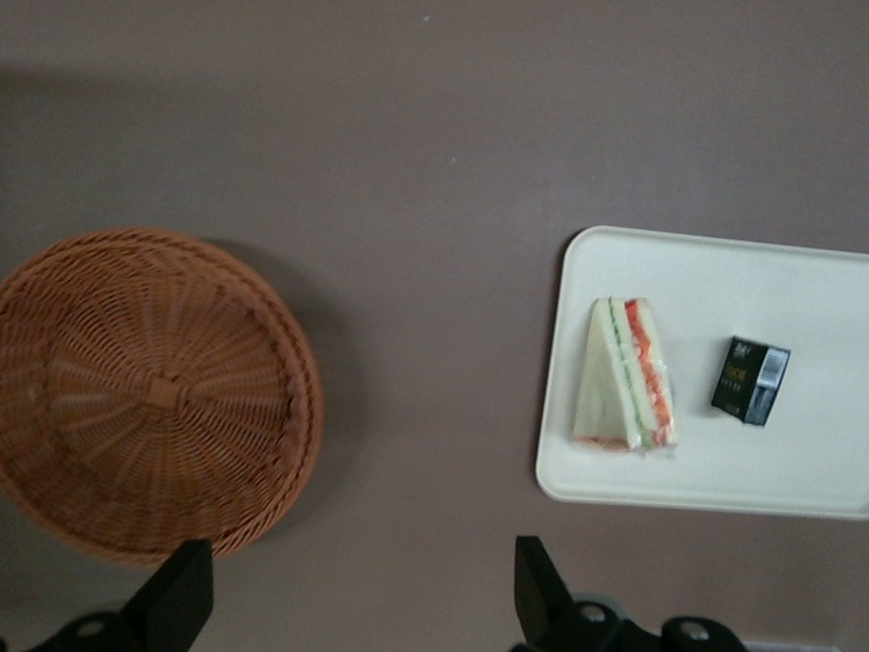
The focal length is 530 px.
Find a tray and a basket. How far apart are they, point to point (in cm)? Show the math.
Tray: pixel (792, 298), depth: about 50.7 cm
Basket: pixel (160, 397), depth: about 47.3 cm
Offset across the image: about 60.1 cm
Depth offset = 50.7 - 47.3 = 3.4 cm
Straight-line distance = sqrt(offset across the image^2 + depth offset^2) = sqrt(60.1^2 + 3.4^2) = 60.2 cm
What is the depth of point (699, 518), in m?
0.543
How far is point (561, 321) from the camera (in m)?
0.499
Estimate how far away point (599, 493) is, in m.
0.531
